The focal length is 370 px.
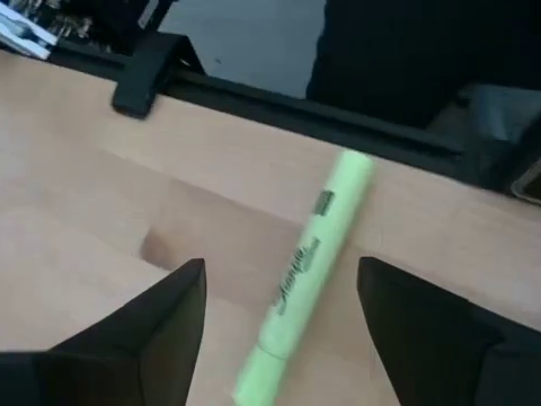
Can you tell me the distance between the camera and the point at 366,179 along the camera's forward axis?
0.172 meters

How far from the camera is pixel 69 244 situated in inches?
8.19

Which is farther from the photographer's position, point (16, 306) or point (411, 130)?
point (16, 306)

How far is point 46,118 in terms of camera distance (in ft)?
0.796

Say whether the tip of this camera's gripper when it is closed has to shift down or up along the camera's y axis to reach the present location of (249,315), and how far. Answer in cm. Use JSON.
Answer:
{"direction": "down", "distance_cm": 3.3}

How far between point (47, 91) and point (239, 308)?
8.23 inches

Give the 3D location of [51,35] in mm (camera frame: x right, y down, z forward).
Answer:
(-161, -123, 256)

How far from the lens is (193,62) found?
0.231 metres

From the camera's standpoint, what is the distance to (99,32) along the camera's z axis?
268 mm

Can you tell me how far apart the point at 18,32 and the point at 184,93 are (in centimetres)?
14.1

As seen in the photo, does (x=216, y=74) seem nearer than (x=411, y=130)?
No

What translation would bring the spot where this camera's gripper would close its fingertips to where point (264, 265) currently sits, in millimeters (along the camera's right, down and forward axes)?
(-5, 10, 69)

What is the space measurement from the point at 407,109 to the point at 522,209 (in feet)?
0.229

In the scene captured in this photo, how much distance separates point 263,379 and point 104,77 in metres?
0.214

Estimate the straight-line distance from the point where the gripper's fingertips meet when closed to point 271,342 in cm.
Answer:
6.0

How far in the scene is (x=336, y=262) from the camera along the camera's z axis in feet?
0.565

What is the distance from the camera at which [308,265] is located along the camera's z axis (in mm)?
161

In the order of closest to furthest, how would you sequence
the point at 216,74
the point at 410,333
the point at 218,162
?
the point at 410,333 < the point at 218,162 < the point at 216,74

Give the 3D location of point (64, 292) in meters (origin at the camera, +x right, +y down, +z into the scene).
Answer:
(-0.118, 0.051, 0.199)

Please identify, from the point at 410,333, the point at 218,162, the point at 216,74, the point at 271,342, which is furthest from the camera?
the point at 216,74

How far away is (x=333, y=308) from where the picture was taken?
0.545ft

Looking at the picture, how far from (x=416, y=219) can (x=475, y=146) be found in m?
0.041

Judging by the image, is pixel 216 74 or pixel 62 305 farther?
pixel 216 74

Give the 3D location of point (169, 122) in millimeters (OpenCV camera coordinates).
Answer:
(-61, -49, 217)

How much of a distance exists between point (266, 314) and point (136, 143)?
128mm

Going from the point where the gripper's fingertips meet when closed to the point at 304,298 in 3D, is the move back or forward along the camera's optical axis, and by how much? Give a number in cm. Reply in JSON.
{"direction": "forward", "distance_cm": 5.0}

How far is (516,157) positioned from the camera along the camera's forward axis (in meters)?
0.146
